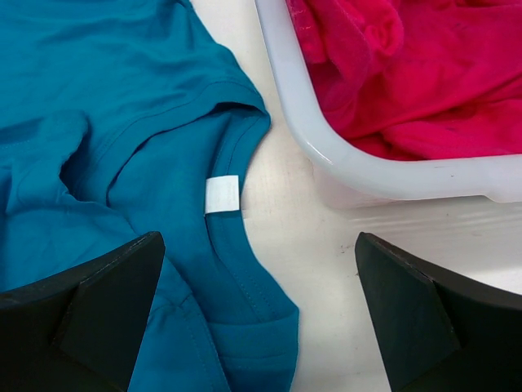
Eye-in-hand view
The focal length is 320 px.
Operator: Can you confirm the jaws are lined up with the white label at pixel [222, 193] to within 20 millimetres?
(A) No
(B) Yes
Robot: (A)
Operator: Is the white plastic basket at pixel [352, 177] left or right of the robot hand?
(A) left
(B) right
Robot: (B)
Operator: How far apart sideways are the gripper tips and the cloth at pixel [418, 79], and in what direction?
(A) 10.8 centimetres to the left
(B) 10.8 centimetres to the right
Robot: (B)
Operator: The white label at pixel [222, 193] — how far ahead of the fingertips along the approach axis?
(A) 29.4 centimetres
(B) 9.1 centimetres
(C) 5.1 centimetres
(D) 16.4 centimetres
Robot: (C)
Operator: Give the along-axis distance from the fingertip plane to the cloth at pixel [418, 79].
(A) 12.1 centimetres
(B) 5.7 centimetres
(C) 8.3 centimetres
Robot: (A)
